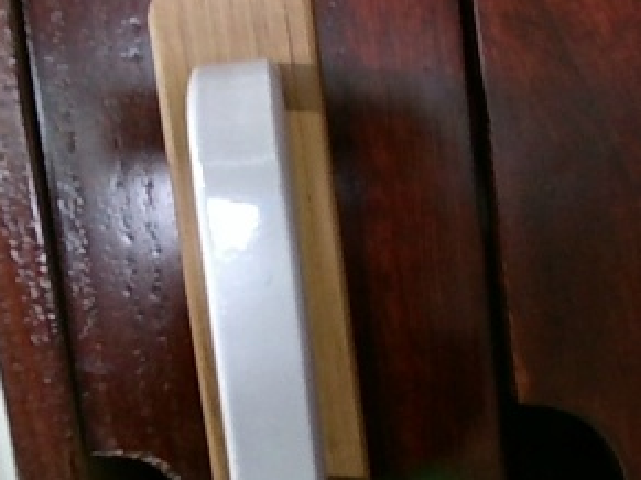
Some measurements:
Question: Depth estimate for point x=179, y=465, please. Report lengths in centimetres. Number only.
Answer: 16.3

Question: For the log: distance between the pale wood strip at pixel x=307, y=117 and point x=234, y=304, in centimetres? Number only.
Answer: 3.7

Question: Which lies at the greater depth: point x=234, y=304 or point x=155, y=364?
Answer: point x=155, y=364

